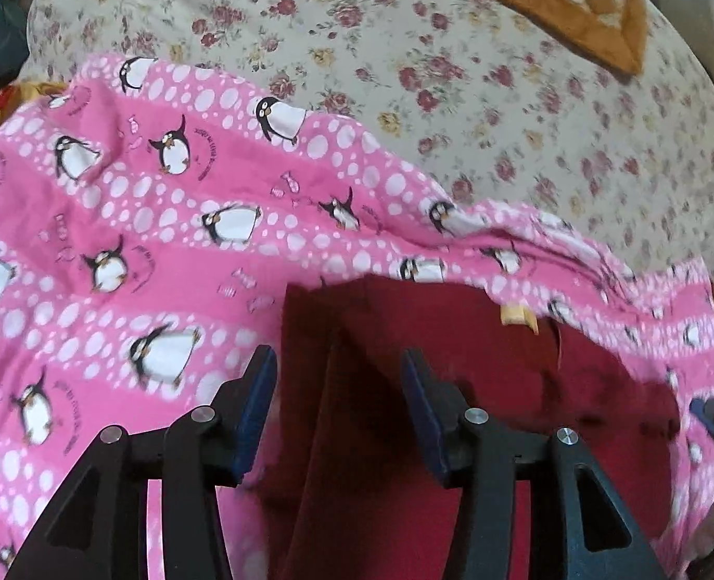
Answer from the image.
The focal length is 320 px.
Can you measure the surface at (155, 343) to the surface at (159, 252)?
Best guess: 94 mm.

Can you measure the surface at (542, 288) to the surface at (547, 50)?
Best guess: 294 mm.

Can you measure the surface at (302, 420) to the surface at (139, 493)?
Best guess: 117 mm.

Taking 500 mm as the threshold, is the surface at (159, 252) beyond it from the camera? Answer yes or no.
no

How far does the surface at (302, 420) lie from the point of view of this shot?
168 mm.

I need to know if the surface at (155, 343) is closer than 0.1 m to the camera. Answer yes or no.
no

